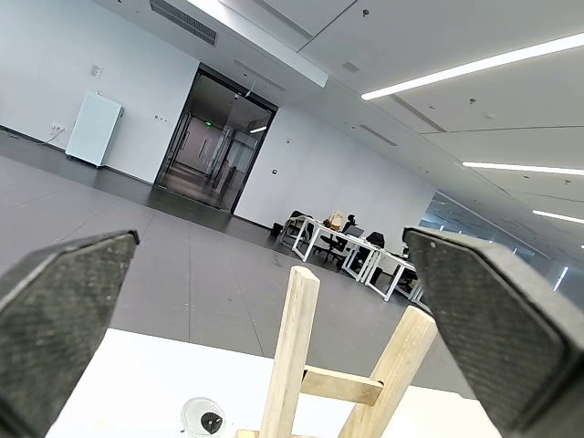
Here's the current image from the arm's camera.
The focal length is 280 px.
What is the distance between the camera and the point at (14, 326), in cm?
About 4.8 centimetres from the camera.

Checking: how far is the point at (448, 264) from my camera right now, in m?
That's 0.072 metres.

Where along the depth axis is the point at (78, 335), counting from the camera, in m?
0.066 metres.

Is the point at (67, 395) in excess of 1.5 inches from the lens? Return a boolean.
True

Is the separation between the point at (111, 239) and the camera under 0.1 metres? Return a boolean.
True

